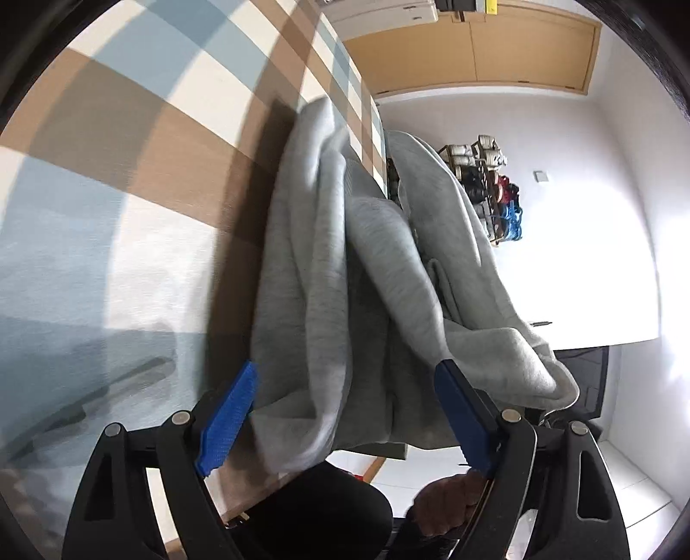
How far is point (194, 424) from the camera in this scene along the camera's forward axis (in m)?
0.070

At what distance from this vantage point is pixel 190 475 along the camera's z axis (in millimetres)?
48

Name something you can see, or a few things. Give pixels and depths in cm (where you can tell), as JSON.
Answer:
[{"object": "grey sweatshirt", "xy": [345, 267]}, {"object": "checked tablecloth", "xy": [130, 172], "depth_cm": 9.0}]

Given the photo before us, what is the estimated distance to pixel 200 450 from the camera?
0.200 ft

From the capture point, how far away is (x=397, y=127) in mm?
1766

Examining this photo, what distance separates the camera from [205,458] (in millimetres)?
60

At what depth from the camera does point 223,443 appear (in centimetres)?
7.4

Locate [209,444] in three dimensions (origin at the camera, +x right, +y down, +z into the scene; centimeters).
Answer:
(-4.2, 5.0, 6.5)

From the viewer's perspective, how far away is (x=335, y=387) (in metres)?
0.134

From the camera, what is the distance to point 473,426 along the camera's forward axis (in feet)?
0.226

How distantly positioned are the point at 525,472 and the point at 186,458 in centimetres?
9.0

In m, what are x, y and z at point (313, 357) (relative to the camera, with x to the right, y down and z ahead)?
(-0.016, 0.036, 0.135)
